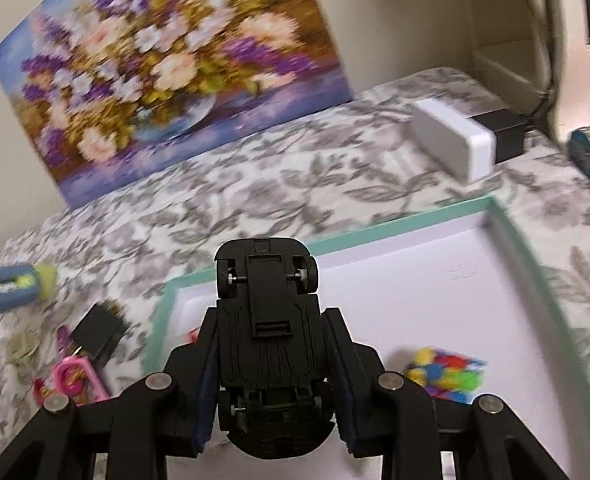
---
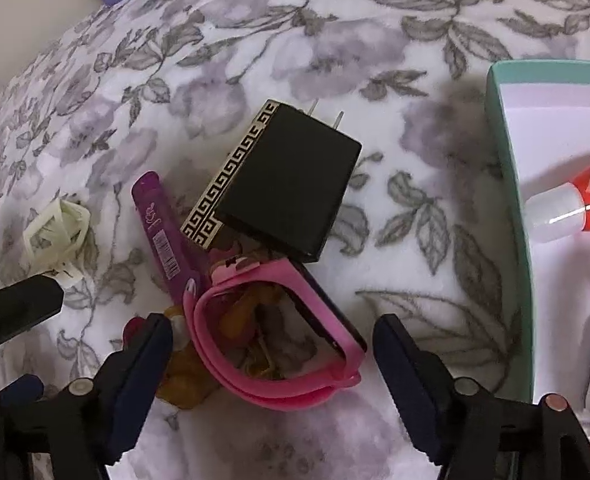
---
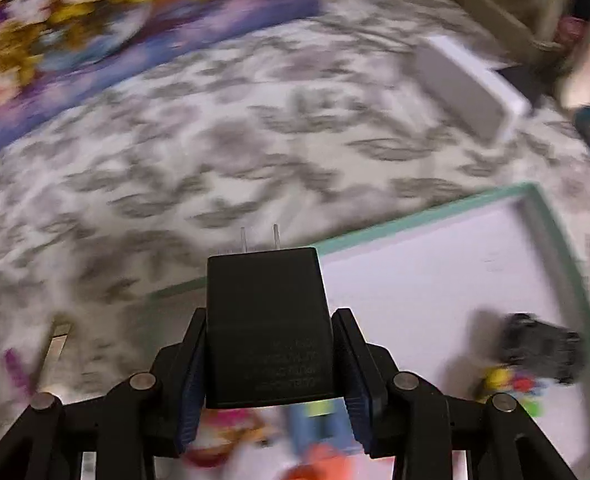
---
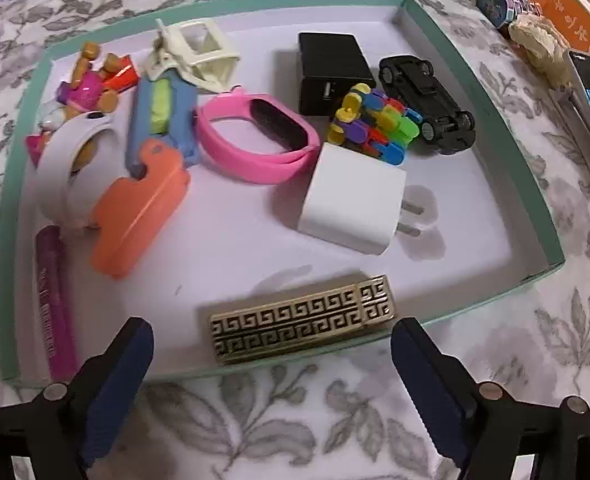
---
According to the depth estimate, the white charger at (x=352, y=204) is 0.147 m from the camera.
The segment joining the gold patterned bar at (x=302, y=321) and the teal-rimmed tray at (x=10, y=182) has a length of 0.179 m.
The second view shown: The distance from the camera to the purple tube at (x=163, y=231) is 0.166 m.
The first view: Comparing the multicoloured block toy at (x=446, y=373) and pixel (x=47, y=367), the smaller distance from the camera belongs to the multicoloured block toy at (x=446, y=373).
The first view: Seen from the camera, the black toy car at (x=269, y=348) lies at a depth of 0.098 m.
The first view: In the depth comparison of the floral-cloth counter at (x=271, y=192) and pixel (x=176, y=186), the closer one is the floral-cloth counter at (x=271, y=192).
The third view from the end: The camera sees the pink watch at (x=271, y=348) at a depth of 0.141 m.
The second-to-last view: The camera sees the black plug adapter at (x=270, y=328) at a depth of 0.103 m.
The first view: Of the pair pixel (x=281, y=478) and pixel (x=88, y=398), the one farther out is pixel (x=88, y=398).
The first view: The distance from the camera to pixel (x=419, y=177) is 0.328 m.
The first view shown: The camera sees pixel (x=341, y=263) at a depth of 0.282 m.
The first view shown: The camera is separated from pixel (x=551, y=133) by 0.296 m.
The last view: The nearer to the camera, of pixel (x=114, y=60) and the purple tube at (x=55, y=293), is the purple tube at (x=55, y=293).
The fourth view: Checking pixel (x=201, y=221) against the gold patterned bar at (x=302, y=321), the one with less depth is the gold patterned bar at (x=302, y=321).
